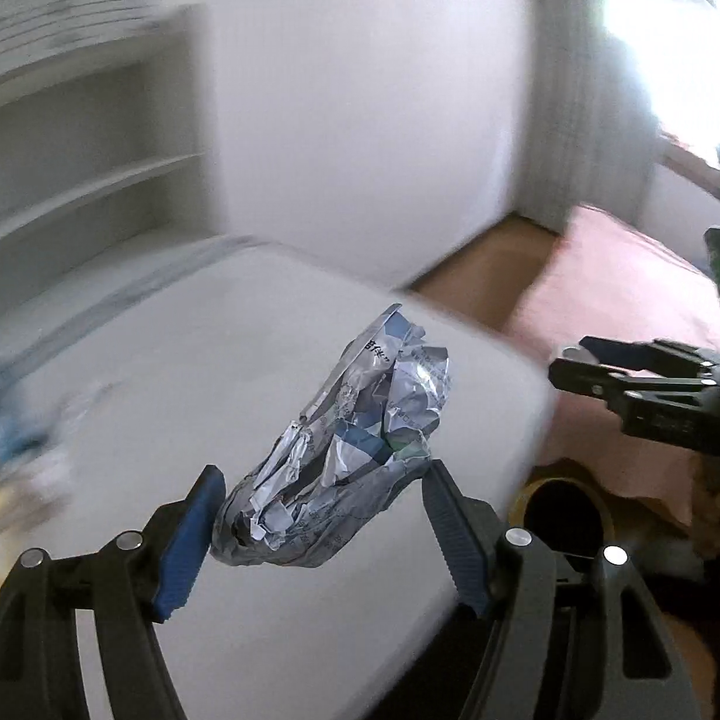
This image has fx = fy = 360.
What gripper opening do I need for the foil wrapper at (355, 445)? Tell me briefly.
=> 44 mm wide.
Which one is closer to the lens, the foil wrapper at (355, 445) or the pink cover, in this image? Tell me briefly.
=> The foil wrapper, it seems.
